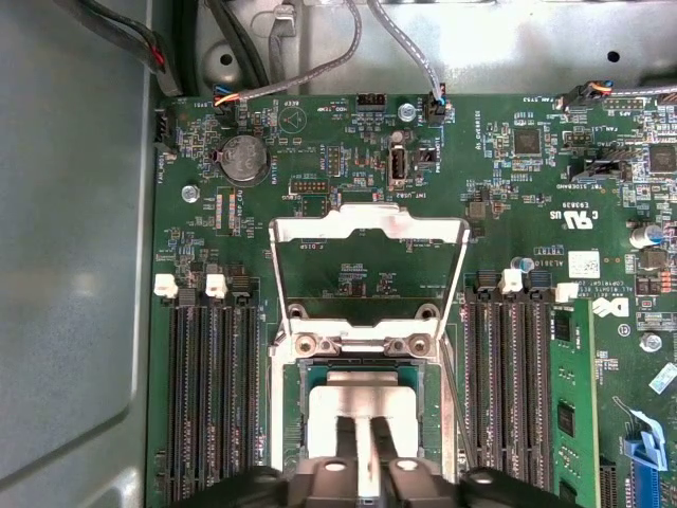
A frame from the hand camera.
Operator: Work out which of the surface at x=256, y=298 and the surface at x=24, y=144 is closer to the camera.
Robot: surface at x=24, y=144
Operator: Give me the range from the camera to the surface at x=407, y=313. In meters, please. Just the number.
Robot: 0.176
Operator: dist the surface at x=24, y=144 to the surface at x=611, y=457 in meters? Just the number.
Robot: 0.236
Operator: How far are the surface at x=282, y=127 and the surface at x=256, y=298 from each other in meters? Just the number.
Robot: 0.076
Operator: Would you say the surface at x=611, y=457 sits under 0.3 m away from the camera? (yes/no)
Robot: yes
Operator: camera to the surface at x=166, y=224 distance pls
In meters, please. Just the number.
Robot: 0.182
Operator: How much distance lies between the surface at x=407, y=313 and the surface at x=174, y=142, point to point in meters? Just the number.
Robot: 0.126
Operator: From the camera, how far is the surface at x=174, y=142 in meters? Just the number.
Robot: 0.183
